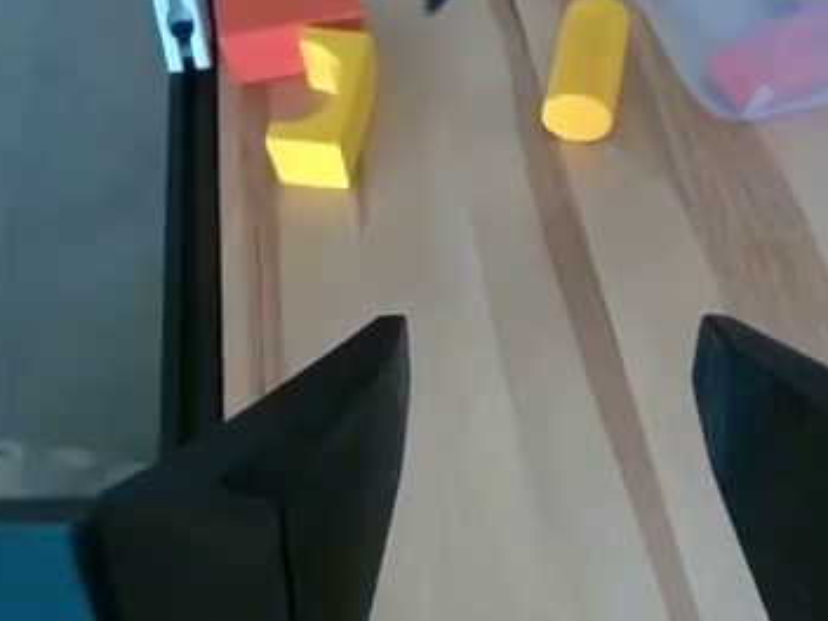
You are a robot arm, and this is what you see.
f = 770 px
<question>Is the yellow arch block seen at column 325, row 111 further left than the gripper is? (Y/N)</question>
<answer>Y</answer>
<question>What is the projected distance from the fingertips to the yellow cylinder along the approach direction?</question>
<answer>22.4 centimetres</answer>
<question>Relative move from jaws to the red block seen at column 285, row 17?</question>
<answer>9.3 centimetres left, 2.3 centimetres up and 23.4 centimetres forward</answer>
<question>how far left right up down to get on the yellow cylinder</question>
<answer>3.2 centimetres right and 0.5 centimetres up</answer>
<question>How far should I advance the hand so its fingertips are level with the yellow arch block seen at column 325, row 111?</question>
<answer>20.2 centimetres</answer>
